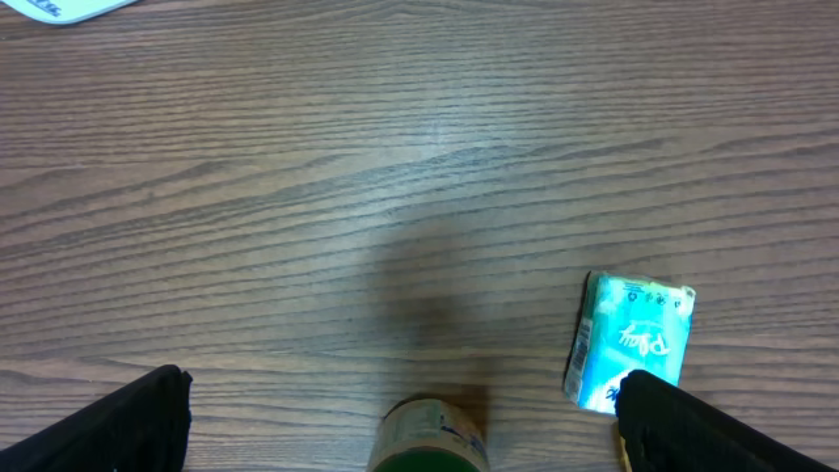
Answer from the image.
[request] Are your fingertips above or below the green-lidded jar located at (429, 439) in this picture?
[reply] Above
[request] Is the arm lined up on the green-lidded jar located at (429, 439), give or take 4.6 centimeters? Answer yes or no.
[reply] No
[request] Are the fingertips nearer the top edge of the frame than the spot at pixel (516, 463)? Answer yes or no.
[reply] Yes
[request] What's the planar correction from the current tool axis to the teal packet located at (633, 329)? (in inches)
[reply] Right 4.5 inches / down 2.6 inches
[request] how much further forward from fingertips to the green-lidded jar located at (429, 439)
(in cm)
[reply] 6.7 centimeters
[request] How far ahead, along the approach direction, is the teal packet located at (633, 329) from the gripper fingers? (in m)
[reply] 0.111 meters
